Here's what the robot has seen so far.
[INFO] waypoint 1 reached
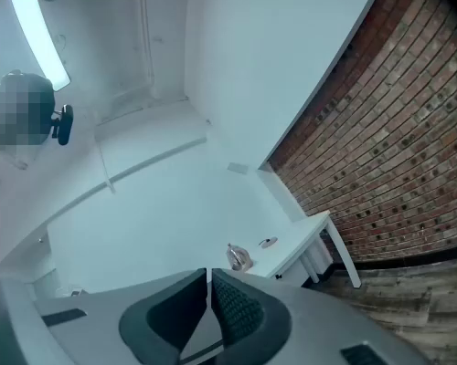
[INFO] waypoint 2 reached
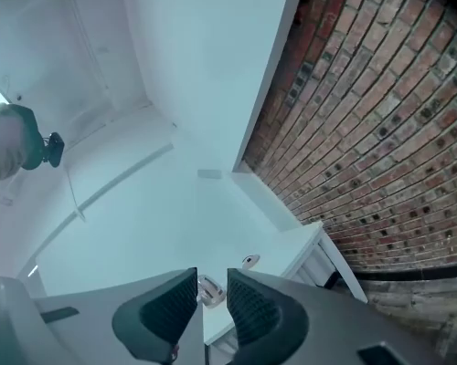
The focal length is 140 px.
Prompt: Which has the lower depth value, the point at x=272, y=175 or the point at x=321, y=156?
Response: the point at x=321, y=156

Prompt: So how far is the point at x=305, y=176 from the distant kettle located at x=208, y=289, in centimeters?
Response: 84.6 centimeters

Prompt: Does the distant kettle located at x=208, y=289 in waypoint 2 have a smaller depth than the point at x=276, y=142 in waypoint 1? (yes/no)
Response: yes

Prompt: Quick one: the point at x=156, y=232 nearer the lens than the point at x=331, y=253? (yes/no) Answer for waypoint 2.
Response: no

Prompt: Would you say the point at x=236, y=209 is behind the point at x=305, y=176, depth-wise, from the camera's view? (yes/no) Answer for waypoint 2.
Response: yes

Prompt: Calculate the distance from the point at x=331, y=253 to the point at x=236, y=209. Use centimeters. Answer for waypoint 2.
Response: 77.1 centimeters

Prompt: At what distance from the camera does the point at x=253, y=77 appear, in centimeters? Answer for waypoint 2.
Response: 54.4 centimeters

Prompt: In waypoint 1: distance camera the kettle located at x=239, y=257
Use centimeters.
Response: 80.3 centimeters

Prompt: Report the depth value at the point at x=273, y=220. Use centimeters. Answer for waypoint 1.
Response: 135.7 centimeters

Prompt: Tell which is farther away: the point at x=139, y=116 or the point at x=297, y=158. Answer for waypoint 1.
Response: the point at x=139, y=116

